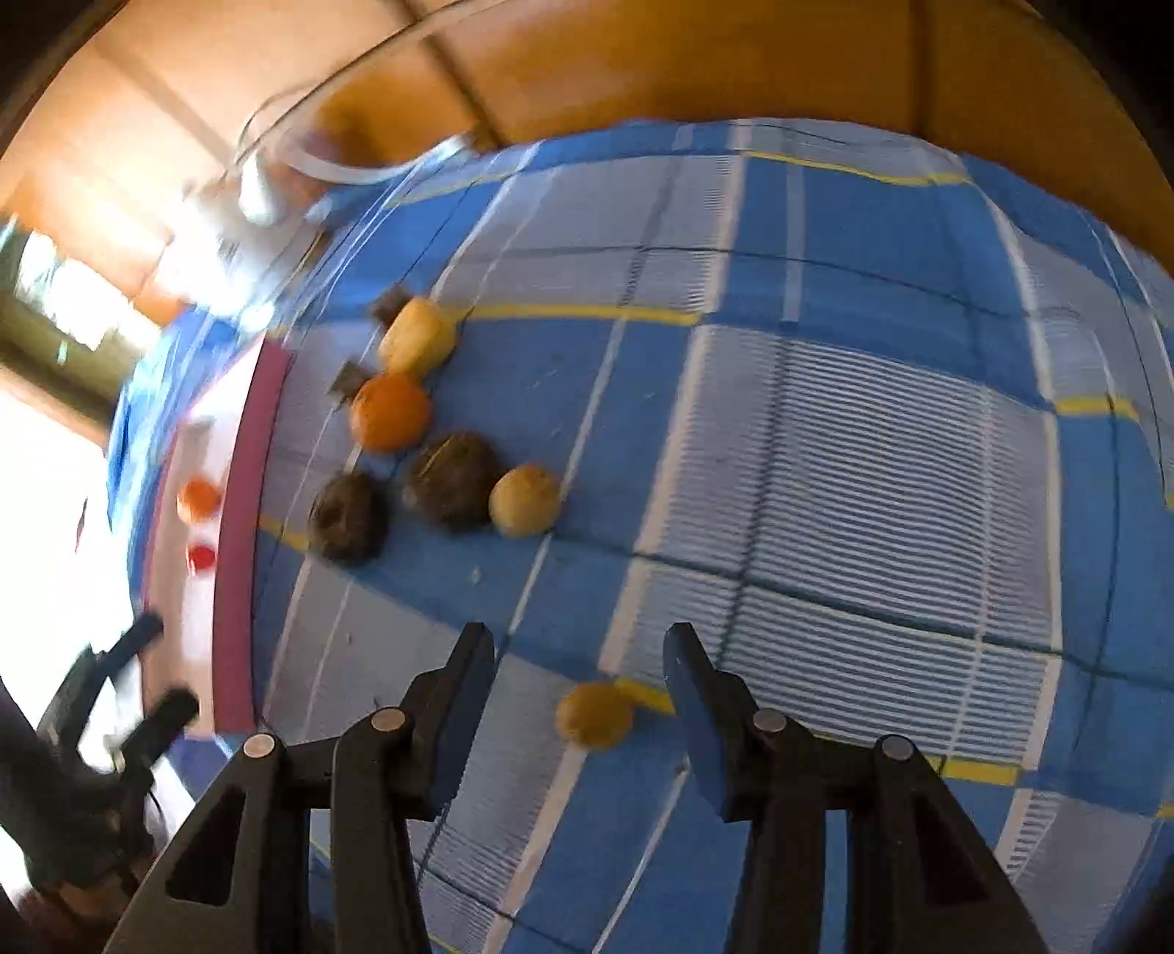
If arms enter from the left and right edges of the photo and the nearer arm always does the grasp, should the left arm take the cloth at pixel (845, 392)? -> no
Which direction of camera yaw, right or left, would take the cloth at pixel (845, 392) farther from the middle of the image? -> left
